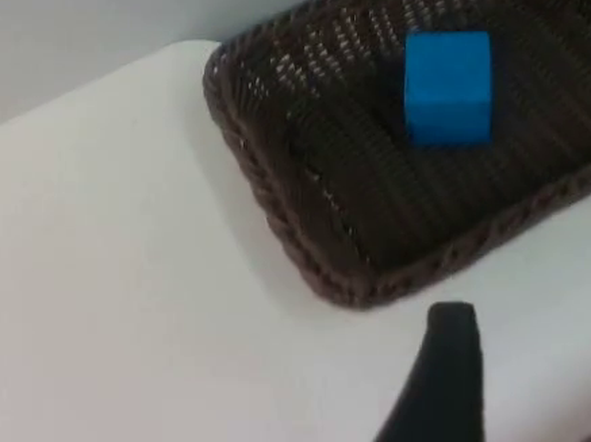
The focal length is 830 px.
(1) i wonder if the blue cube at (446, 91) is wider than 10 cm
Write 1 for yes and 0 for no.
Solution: 0
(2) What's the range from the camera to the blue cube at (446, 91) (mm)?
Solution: About 466 mm
